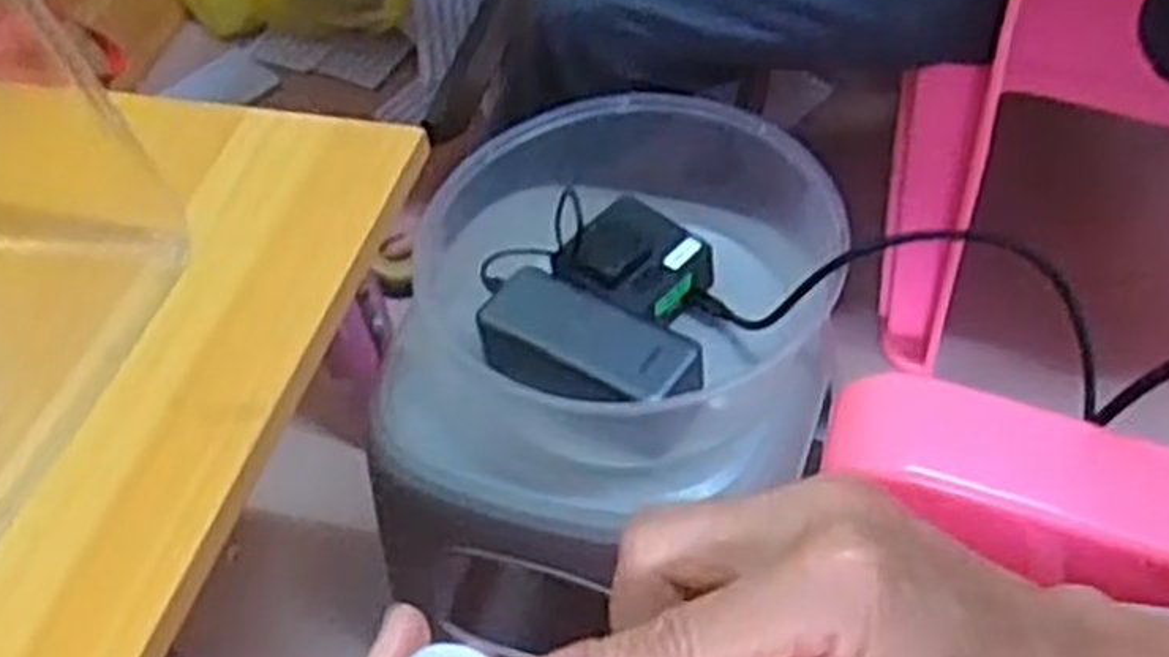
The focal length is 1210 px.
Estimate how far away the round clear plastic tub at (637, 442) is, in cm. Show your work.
Endpoints: (378, 376), (830, 373)
Physical span ≈ 27.0 cm
Span in the image = √((830 − 378)² + (376 − 373)²) = 452 px
Depth = focal length × physical span ÷ span in the image = 1210 × 27.0 ÷ 452 = 72.3 cm
